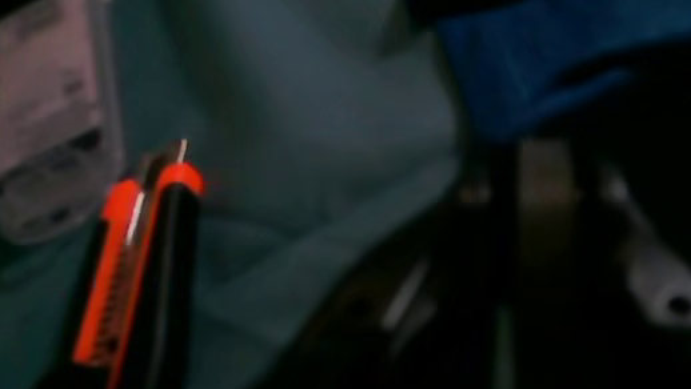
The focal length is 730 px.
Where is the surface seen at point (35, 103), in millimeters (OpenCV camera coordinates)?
(-116, -34, 329)

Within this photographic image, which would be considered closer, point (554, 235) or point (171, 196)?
point (554, 235)

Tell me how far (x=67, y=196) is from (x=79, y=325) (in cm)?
6.8

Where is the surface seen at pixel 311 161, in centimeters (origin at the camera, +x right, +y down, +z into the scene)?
(-1.0, -1.0, 25.6)

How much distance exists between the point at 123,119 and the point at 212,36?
5.0cm

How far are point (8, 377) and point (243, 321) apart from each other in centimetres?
8.1

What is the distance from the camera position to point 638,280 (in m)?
0.077

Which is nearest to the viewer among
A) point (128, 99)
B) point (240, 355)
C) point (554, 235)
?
point (554, 235)

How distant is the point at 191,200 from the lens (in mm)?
263

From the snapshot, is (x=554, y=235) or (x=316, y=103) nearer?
(x=554, y=235)

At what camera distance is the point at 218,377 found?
8.48 inches

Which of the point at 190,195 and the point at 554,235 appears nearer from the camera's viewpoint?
the point at 554,235

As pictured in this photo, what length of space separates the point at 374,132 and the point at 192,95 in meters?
0.092

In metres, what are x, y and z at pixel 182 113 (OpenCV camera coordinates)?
(-0.059, -0.030, 0.308)

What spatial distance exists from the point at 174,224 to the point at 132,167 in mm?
51

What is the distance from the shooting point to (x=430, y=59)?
0.263m

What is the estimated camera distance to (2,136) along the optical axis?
32.2 cm

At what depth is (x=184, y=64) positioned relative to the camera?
0.330m

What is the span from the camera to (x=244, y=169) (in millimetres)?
269

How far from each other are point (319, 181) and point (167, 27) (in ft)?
0.474

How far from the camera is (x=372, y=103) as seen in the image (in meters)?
0.261

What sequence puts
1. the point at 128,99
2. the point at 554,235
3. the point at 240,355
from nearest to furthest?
the point at 554,235 → the point at 240,355 → the point at 128,99

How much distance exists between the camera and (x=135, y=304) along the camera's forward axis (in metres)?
0.231
